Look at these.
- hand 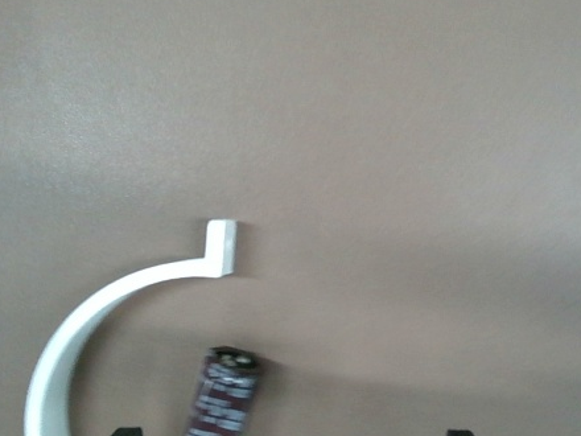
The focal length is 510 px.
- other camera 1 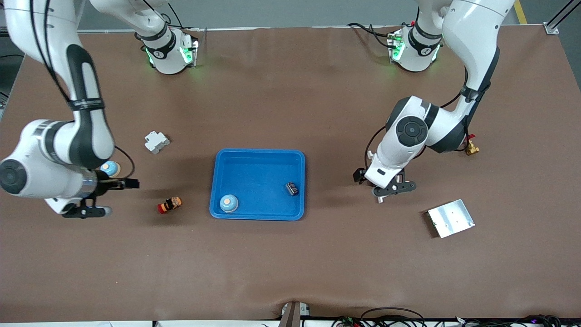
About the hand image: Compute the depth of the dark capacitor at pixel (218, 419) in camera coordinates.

0.224 m

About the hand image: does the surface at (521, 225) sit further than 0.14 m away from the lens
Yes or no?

yes

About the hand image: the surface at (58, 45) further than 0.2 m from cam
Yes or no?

yes

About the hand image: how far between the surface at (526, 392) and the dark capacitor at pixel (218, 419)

0.151 m

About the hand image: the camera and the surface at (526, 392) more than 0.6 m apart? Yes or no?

no

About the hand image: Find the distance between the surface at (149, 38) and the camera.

0.248 m

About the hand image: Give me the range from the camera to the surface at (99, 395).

0.255 m

